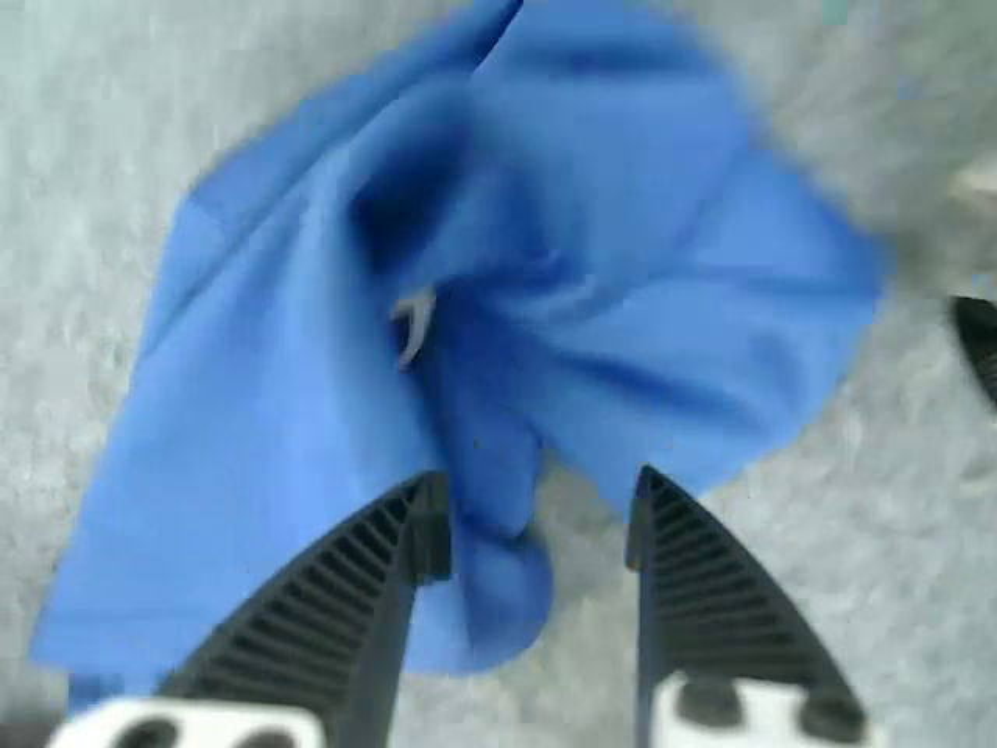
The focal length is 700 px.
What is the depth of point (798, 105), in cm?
20.2
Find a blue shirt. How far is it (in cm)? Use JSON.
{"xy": [623, 234], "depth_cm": 20.8}
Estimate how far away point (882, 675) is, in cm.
22.5
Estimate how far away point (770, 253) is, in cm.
20.7
